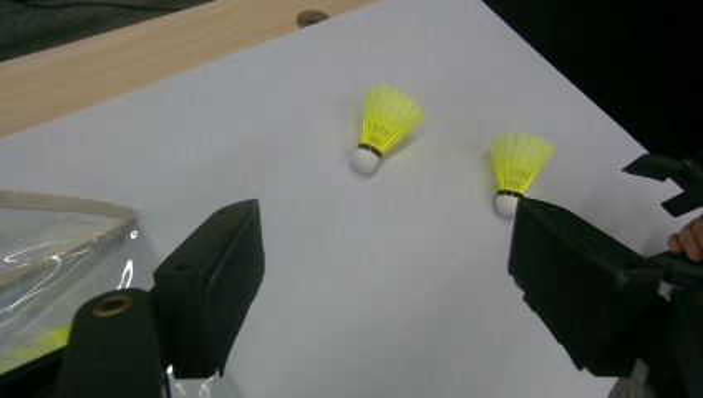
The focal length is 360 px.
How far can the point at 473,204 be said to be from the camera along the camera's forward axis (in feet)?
1.26

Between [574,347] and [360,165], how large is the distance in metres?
0.29

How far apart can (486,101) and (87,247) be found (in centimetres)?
44.3

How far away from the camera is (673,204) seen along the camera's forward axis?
328 mm

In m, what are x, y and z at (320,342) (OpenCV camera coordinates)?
(-0.025, 0.116, 0.292)

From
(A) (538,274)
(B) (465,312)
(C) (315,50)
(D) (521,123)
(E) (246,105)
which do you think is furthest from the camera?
(D) (521,123)

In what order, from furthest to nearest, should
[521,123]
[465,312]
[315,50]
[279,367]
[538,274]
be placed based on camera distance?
[521,123], [315,50], [465,312], [279,367], [538,274]

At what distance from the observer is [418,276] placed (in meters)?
0.34

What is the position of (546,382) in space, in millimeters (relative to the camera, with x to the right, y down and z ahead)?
(175, 165, 322)

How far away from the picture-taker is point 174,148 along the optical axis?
329 mm

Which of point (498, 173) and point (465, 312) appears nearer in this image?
point (465, 312)

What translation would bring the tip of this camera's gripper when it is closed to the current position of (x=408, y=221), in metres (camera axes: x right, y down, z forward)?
(0.046, 0.014, 0.243)

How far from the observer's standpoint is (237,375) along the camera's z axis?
0.27m

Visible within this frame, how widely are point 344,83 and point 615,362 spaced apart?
383 mm

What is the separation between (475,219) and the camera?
375 mm

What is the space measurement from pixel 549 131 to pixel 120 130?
0.48m

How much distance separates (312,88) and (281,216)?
6.07 inches

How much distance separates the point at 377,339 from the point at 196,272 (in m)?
0.27

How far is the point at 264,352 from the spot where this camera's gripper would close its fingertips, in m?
0.21

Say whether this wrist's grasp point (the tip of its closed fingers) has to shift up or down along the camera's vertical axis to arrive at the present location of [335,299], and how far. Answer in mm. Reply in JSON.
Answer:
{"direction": "down", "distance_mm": 78}

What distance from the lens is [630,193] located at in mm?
444

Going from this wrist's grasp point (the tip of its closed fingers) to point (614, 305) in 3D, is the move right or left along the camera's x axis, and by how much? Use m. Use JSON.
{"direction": "right", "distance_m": 0.037}

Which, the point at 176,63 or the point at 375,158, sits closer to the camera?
the point at 375,158

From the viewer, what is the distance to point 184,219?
306 millimetres

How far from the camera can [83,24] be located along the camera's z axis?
1.15m

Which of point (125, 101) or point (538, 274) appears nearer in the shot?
point (538, 274)

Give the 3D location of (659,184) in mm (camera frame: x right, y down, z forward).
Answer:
(397, -19, 462)
